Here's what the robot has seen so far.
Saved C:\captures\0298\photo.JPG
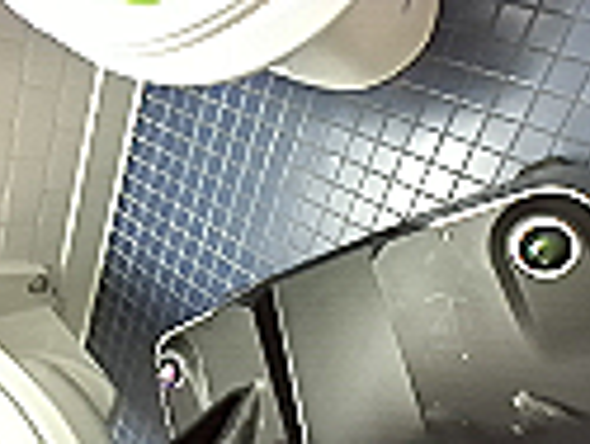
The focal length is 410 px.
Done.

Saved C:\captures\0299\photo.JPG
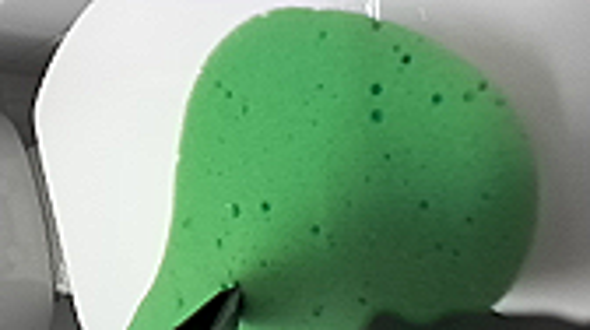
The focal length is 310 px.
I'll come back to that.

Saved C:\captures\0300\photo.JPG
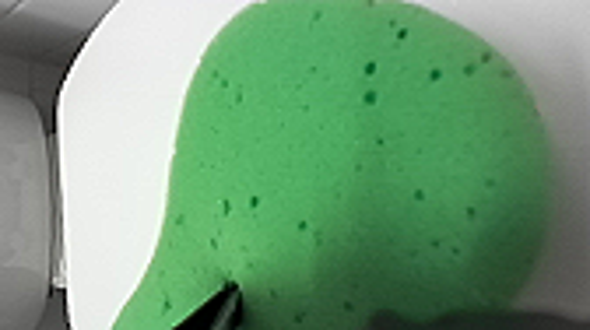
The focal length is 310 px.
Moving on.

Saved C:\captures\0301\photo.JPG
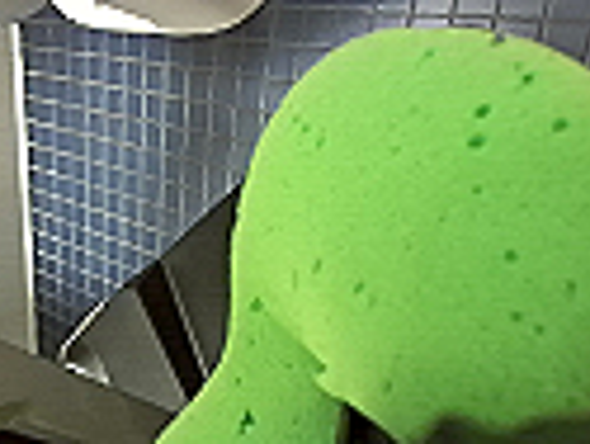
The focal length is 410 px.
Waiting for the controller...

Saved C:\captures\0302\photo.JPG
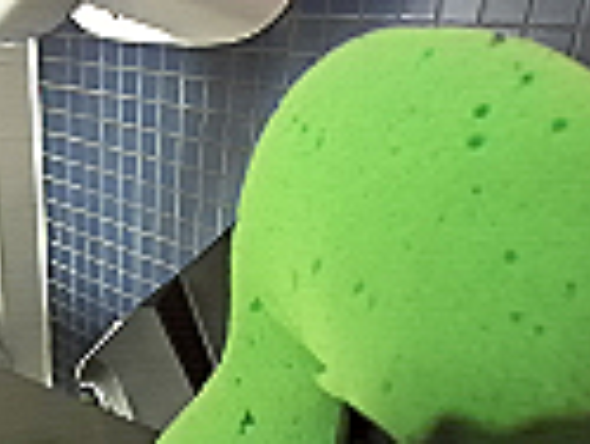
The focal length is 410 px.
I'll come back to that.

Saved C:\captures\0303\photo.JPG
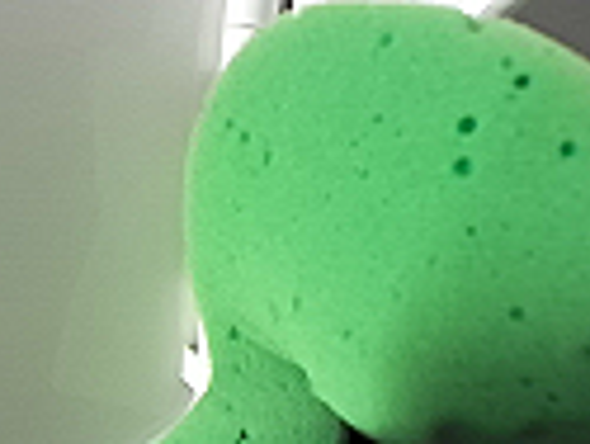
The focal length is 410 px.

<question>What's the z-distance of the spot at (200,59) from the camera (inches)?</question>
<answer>7.0</answer>
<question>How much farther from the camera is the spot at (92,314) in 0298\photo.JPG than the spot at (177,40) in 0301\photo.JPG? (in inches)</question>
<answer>21.1</answer>
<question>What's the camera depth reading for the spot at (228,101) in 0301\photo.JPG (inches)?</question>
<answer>27.3</answer>
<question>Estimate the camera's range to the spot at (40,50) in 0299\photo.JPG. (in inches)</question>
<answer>18.3</answer>
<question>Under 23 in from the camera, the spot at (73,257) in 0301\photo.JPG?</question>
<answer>Nope</answer>
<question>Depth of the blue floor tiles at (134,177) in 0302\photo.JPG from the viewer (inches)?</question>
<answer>33.5</answer>
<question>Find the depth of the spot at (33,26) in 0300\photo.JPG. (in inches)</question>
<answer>18.0</answer>
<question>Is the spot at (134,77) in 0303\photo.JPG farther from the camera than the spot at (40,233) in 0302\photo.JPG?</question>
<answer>Nope</answer>
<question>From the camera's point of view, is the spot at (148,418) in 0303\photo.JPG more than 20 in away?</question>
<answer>Nope</answer>
